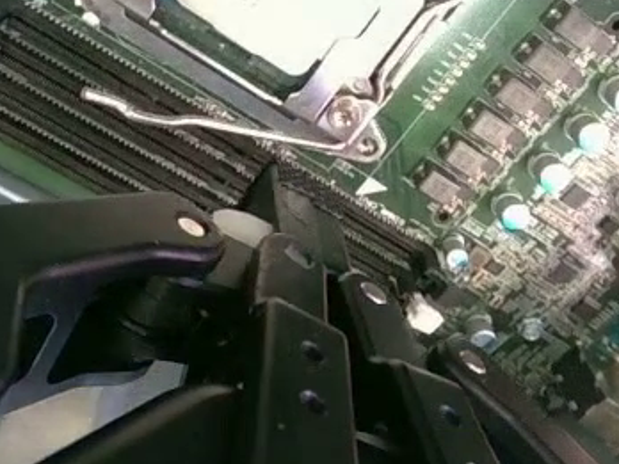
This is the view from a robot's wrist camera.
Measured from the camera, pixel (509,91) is 18.5cm away.
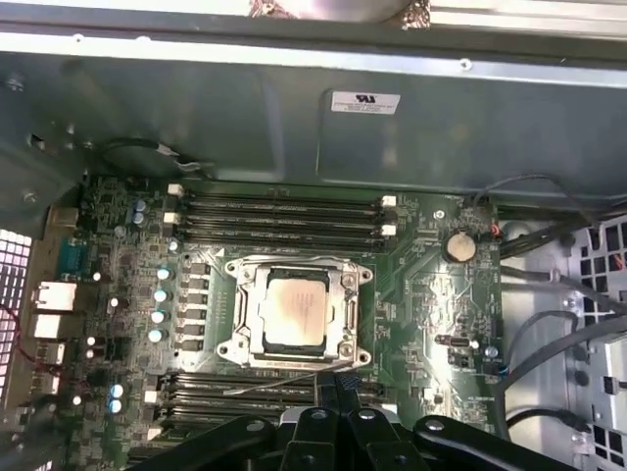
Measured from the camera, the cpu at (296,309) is 26.2cm away.
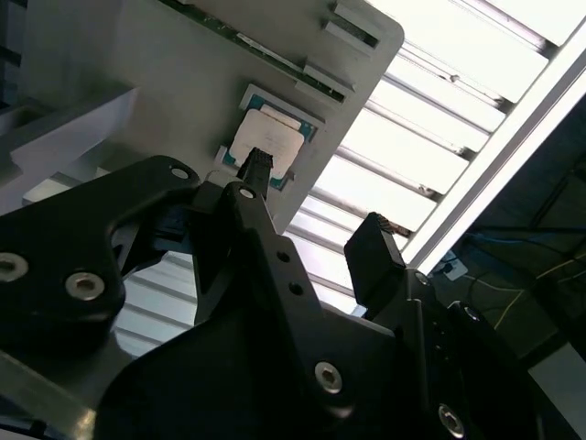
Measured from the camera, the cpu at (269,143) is 24.9cm away.
